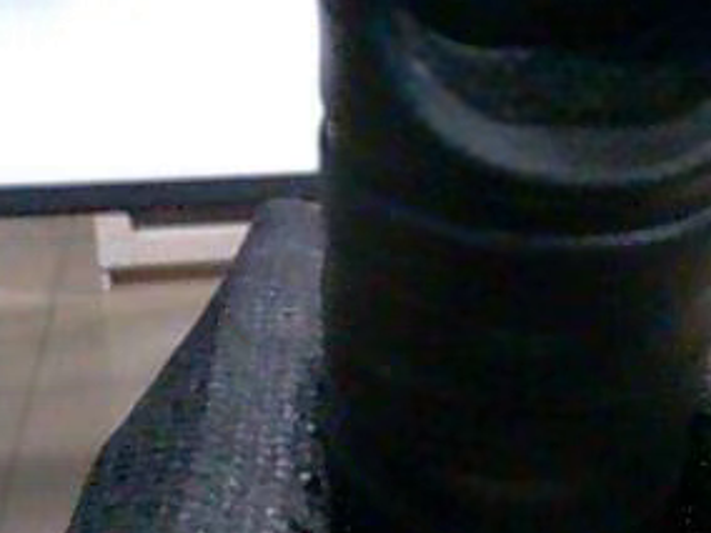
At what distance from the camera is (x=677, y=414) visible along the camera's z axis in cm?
6.2

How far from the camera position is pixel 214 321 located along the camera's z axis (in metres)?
0.07

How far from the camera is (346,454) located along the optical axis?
0.210 ft

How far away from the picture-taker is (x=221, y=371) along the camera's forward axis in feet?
0.22
